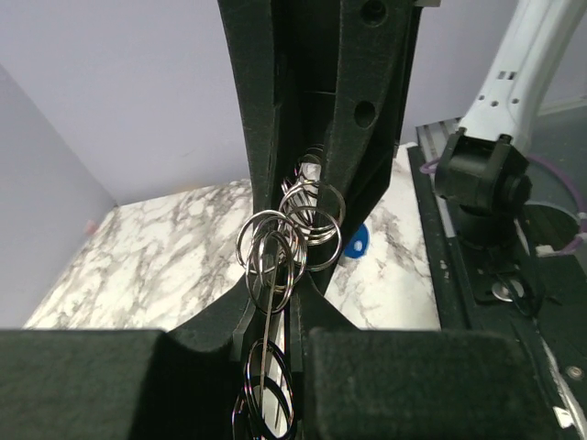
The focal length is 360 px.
How much distance lies between pixel column 327, row 214 and pixel column 58, row 391, point to point, in centimetres? Format: JSON
Answer: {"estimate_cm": 11.9}
In this picture, how far from the camera is pixel column 142, row 241, in centimetres? Format: JSON
Answer: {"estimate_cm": 72.9}
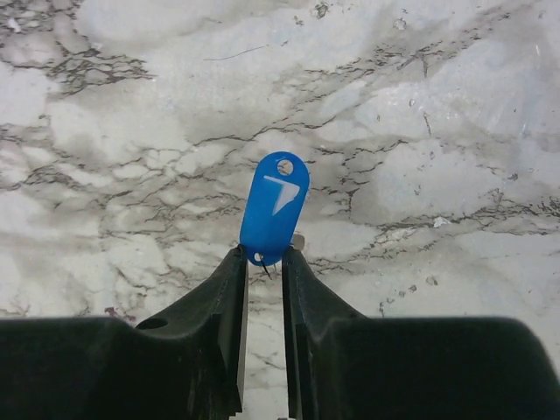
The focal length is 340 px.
How much distance lies between pixel column 62, row 67 and pixel column 234, row 319, point to point, in centimetres? Format: JSON
Answer: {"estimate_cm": 21.1}
In this picture, how far from the camera is pixel column 446, row 50, in centimetres? Format: JSON
Answer: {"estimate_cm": 17.5}
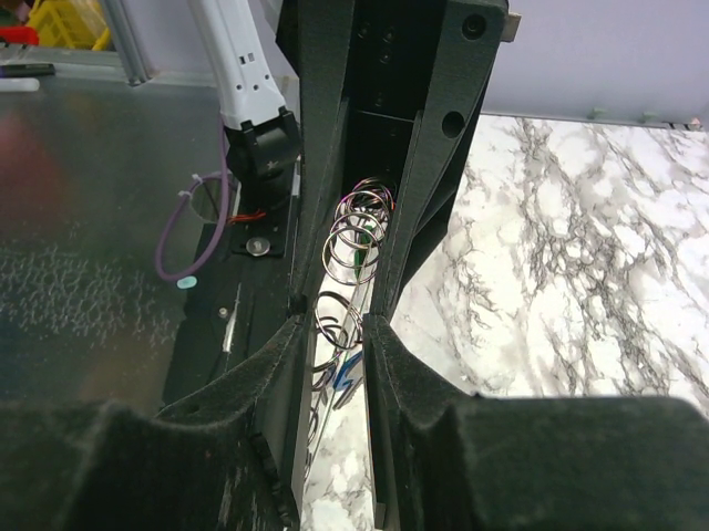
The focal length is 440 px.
How much distance lies between pixel column 6, row 212 and pixel column 506, row 326, point to point, in centimetres? Format: JSON
Answer: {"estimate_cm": 67.1}
In this picture, how far from the camera is pixel column 6, row 212, in centimetres? Format: JSON
Answer: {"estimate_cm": 57.2}
